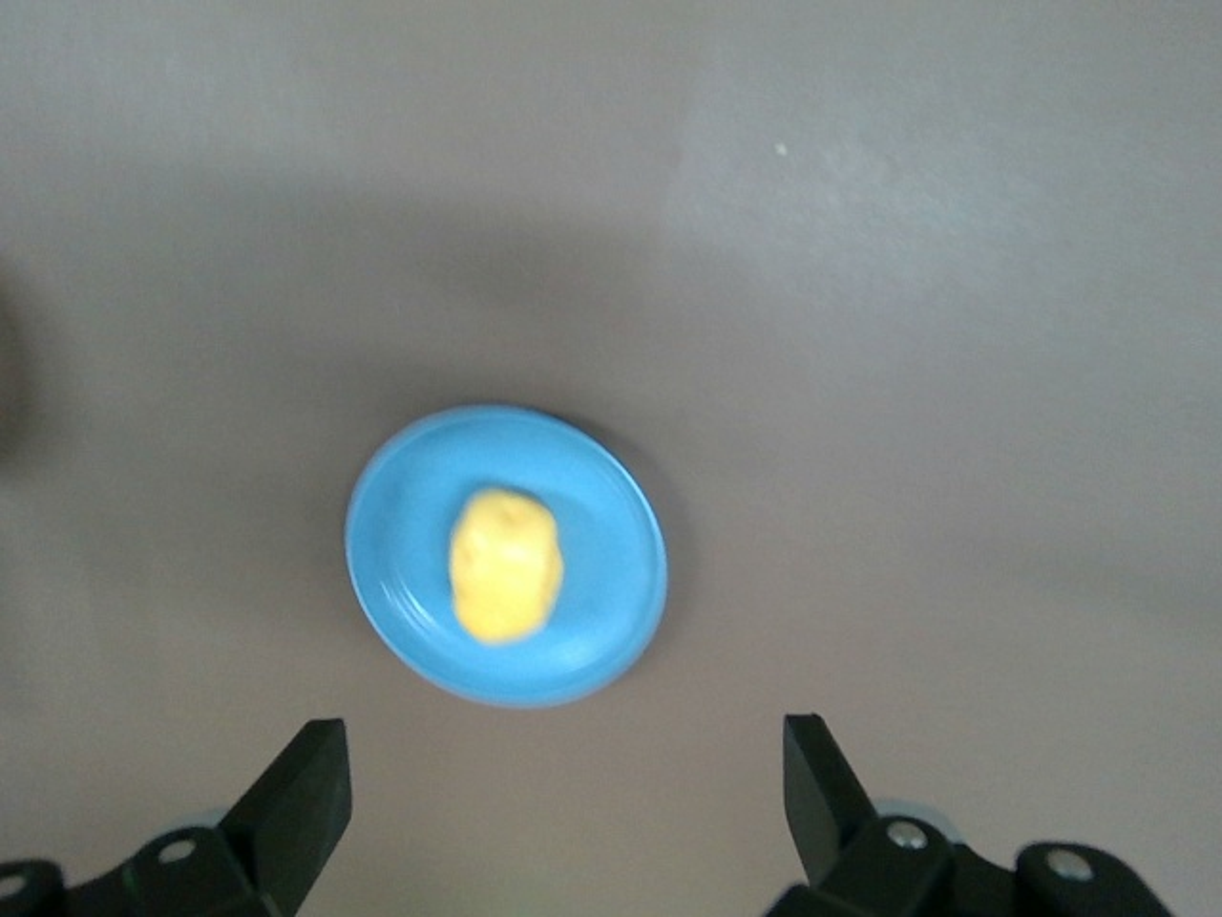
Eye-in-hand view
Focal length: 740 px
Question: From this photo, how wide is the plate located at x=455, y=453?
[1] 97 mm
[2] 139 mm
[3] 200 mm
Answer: [3]

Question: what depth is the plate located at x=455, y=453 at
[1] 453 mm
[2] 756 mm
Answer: [1]

